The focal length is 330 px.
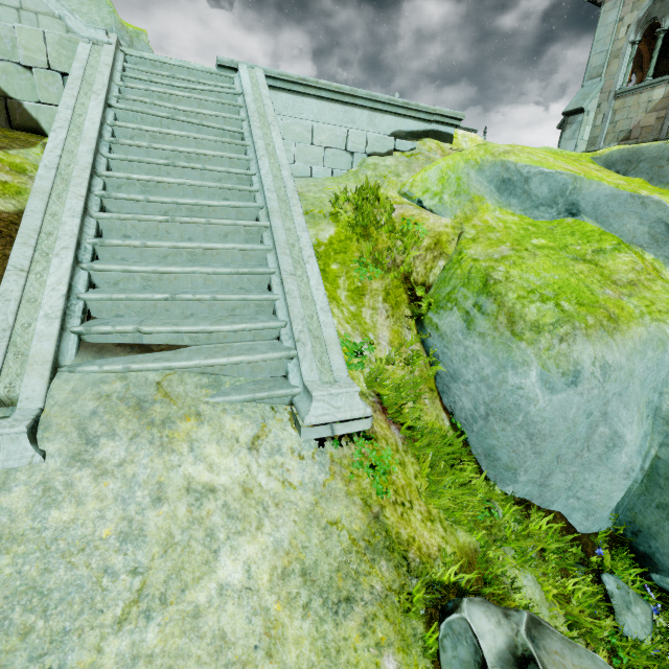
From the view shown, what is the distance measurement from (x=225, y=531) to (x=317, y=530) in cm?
74

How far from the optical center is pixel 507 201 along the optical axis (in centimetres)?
659

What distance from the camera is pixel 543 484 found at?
182 inches

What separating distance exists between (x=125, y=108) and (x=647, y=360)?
26.4 feet

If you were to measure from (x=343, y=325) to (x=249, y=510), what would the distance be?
2672mm

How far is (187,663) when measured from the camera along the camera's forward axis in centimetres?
192

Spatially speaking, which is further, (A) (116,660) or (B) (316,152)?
(B) (316,152)

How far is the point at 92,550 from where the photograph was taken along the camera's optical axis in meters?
2.09

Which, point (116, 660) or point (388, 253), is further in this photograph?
point (388, 253)

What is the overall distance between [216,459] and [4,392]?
1.68 meters

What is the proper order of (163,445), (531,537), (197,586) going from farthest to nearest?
(531,537) > (163,445) > (197,586)

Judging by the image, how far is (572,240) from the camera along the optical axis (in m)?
5.69

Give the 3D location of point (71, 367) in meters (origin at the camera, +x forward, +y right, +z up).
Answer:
(2.88, -2.27, -0.28)

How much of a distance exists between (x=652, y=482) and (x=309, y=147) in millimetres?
8350

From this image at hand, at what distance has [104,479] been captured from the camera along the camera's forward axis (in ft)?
7.82

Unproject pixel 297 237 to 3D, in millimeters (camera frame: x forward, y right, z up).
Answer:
(4453, -494, 1287)

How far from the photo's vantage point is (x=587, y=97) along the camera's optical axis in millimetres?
13281

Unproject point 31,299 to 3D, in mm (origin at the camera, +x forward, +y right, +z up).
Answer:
(3018, -2730, 316)

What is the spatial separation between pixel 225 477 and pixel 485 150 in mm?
7515

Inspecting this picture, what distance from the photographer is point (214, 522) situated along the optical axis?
246cm

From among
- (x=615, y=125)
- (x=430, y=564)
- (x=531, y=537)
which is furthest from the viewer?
(x=615, y=125)

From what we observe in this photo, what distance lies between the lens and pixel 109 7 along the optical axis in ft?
37.0
